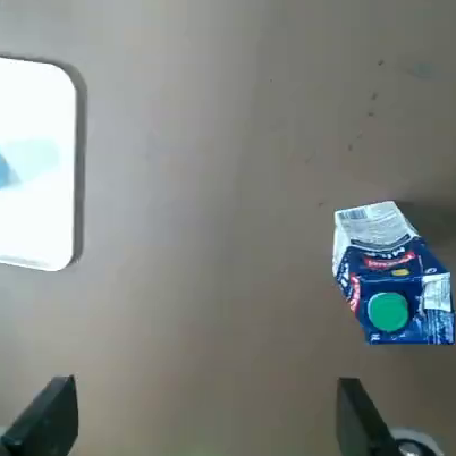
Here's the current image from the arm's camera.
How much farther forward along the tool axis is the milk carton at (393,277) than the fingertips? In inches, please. It's 8.1 inches.
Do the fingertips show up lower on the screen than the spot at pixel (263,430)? No.
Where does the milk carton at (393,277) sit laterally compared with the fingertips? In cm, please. Something like 13.8 centimetres right.
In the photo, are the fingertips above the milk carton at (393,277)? No.
